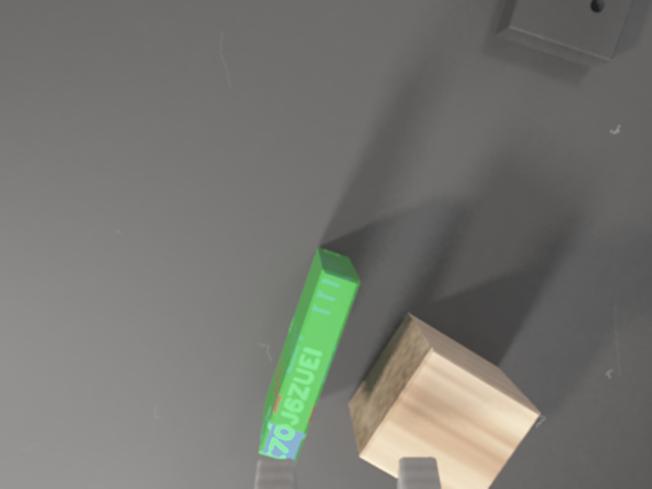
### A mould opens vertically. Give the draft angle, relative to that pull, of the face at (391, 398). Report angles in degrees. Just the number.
1

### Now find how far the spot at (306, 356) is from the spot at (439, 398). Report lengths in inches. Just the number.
1.5

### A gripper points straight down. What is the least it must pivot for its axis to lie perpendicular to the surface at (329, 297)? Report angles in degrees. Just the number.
0

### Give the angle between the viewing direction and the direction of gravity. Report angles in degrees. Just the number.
9

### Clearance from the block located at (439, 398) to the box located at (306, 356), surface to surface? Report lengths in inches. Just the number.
0.6

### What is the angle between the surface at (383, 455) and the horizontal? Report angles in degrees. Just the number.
0

